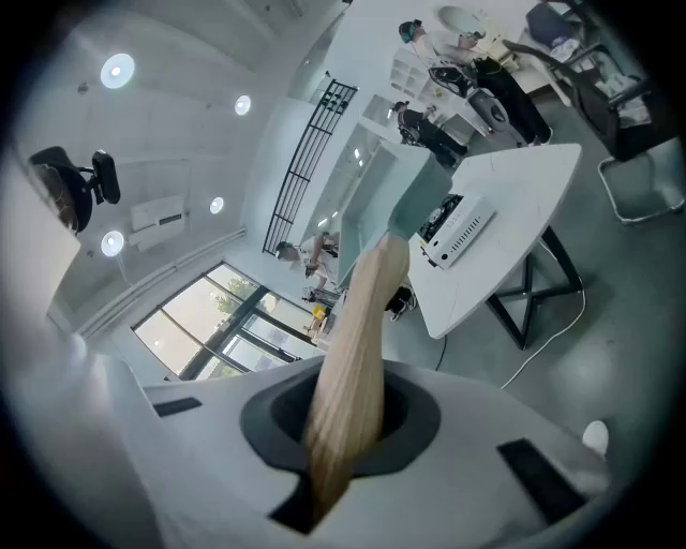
[request] Can you see whether the surface at 223,171 or the surface at 266,284 is farther from the camera? Use a full sentence.
[reply] Of the surface at 223,171 and the surface at 266,284, the one farther from the camera is the surface at 266,284.
[request] Can you see whether the surface at 360,151 or the surface at 464,275 is farther from the camera? Use a full sentence.
[reply] Of the surface at 360,151 and the surface at 464,275, the one farther from the camera is the surface at 360,151.
[request] Can you see whether the surface at 269,177 or the surface at 235,324 is farther from the camera? Use a full sentence.
[reply] Of the surface at 269,177 and the surface at 235,324, the one farther from the camera is the surface at 269,177.
[request] How far do you reckon the surface at 464,275 is from the surface at 245,152? Report lengths in meters. Use a full sentence.
[reply] The 3D distance between the surface at 464,275 and the surface at 245,152 comes to 5.9 meters.
[request] What's the camera's distance to the surface at 245,152? Report lengths in meters. Use a full sentence.
[reply] Along the camera's viewing axis, the surface at 245,152 is 3.8 meters out.
